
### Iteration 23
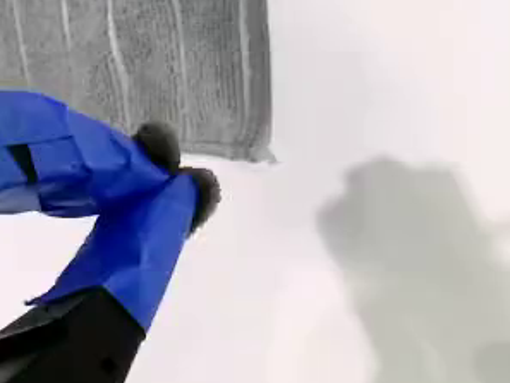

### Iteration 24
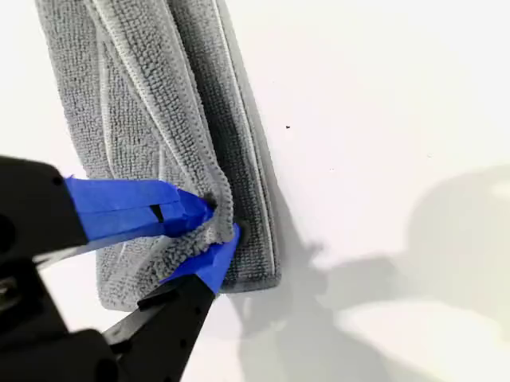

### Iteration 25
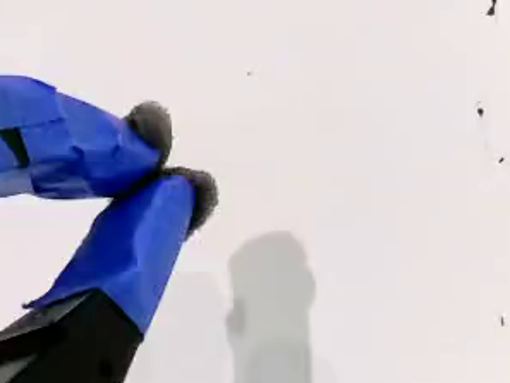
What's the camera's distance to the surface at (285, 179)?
18.0 cm, roughly.

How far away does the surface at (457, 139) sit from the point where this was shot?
It's about 15.4 cm away.

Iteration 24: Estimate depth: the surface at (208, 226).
The surface at (208, 226) sits about 13.2 cm away.

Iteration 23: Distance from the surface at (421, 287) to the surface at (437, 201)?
2.4 cm or so.

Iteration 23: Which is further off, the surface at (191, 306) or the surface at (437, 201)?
The surface at (191, 306) lies farther out.

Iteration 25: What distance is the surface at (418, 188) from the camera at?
It's about 15.7 cm away.

